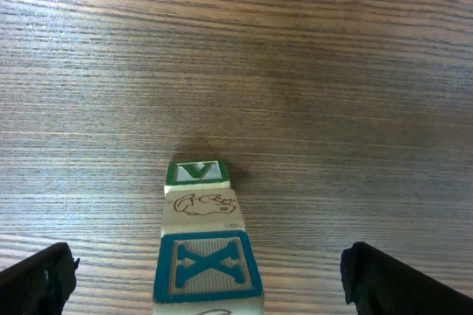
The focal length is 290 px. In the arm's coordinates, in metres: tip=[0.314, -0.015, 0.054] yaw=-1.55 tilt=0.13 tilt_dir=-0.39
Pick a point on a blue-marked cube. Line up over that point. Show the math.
Blue-marked cube: pixel (207, 274)
Spot straight below the gripper: (210, 258)
Offset right in the picture: about -0.002 m
Offset up in the picture: about 0.006 m (measured in the arm's xy plane; from this camera angle, the point appears below the landing spot)
Picture right, in the arm's axes = (cos(yaw), sin(yaw)) = (cos(-1.55), sin(-1.55)) = (0.021, -1.000)
Picture up, in the arm's axes = (-sin(yaw), cos(yaw)) = (1.000, 0.021)
Move = offset right * picture right + offset up * picture up = -0.002 * (0.021, -1.000) + 0.006 * (1.000, 0.021) = (0.006, 0.002) m
Target = tip + move = (0.314, -0.015) + (0.006, 0.002) = (0.320, -0.013) m
Distance to move = sqrt(0.006^2 + 0.002^2) = 0.006 m
Lined up before the move (within 0.02 m)? 0.006 < 0.02, so yes
